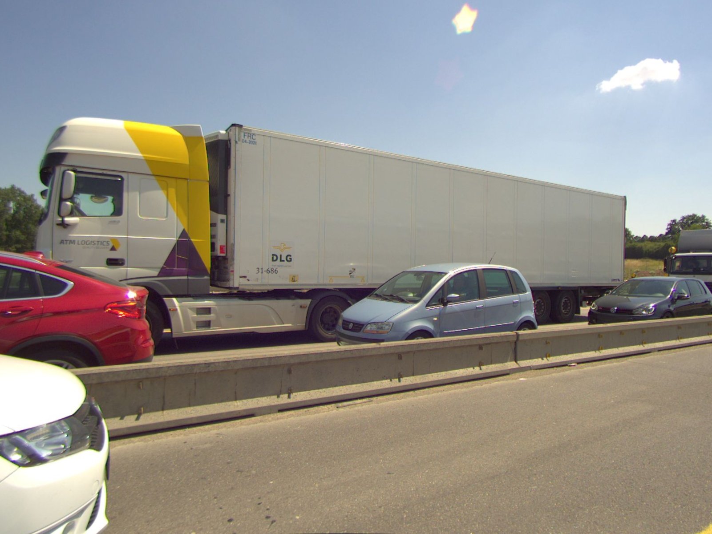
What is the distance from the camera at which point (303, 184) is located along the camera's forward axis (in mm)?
8702

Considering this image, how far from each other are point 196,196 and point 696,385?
26.5 feet

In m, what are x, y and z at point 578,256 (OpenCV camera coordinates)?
(6.96, -0.31, 13.90)

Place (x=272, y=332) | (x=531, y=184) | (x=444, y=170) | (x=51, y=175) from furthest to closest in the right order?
1. (x=531, y=184)
2. (x=444, y=170)
3. (x=272, y=332)
4. (x=51, y=175)

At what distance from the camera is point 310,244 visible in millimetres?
8810

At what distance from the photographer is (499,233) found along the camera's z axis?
39.1ft

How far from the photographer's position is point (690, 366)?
7.40 meters

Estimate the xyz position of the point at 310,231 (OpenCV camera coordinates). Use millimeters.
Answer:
(-920, -695, 8818)

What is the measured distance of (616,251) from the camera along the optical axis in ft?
49.5

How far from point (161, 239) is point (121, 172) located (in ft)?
3.93

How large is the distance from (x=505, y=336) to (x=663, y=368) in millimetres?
2671

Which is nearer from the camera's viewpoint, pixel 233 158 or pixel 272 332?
pixel 233 158

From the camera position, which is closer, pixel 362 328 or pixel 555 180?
pixel 362 328

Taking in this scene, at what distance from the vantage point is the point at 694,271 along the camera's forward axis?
68.6 ft

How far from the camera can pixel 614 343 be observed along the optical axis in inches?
326

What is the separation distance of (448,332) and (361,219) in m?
3.42

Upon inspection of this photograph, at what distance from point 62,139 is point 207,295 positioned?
3305 millimetres

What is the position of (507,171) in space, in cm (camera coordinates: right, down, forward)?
(415, -249, 1210)

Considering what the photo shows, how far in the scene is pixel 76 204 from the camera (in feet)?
21.2

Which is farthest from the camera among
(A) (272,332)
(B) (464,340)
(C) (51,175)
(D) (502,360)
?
(A) (272,332)

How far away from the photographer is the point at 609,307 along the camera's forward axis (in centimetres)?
1132

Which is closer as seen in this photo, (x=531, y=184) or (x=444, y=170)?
(x=444, y=170)

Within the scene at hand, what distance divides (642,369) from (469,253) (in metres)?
4.99
